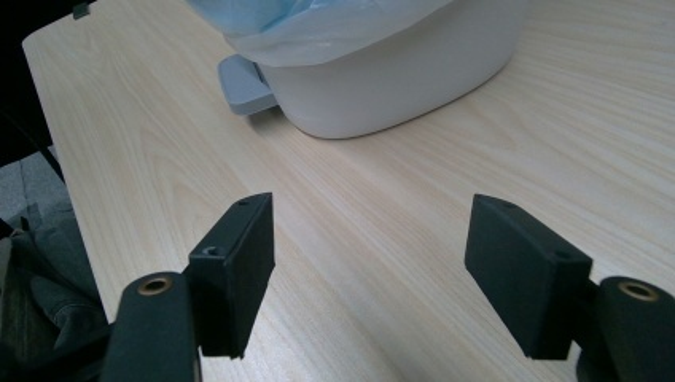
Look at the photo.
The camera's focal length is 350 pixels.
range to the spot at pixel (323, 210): 204 millimeters
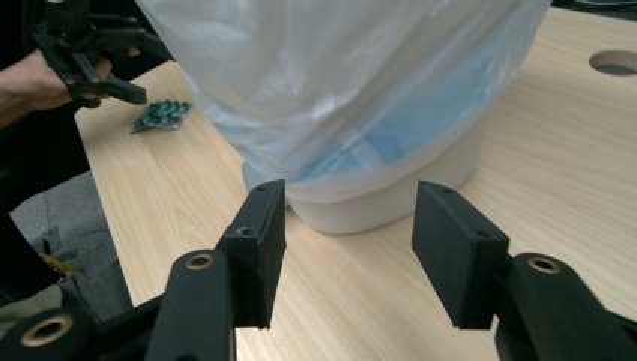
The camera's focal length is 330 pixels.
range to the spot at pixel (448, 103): 174 millimeters
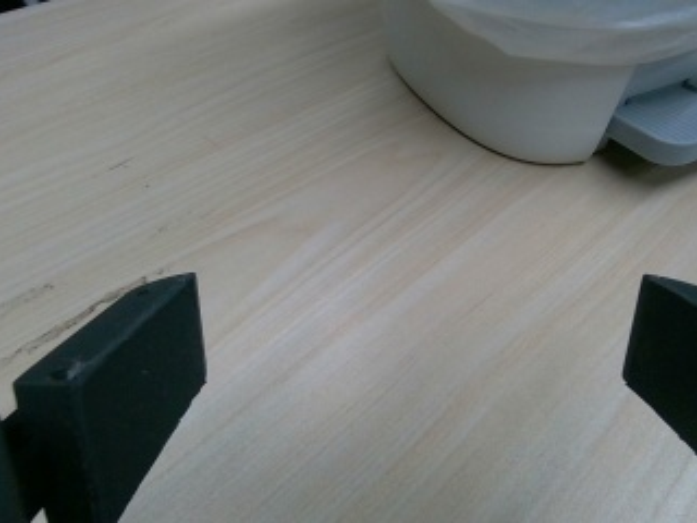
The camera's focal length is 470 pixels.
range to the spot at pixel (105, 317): 79 millimeters
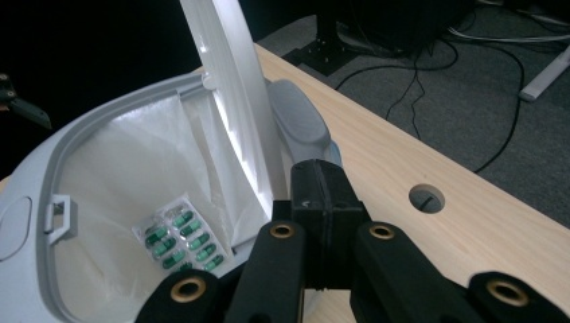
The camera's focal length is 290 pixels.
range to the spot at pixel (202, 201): 297 millimeters
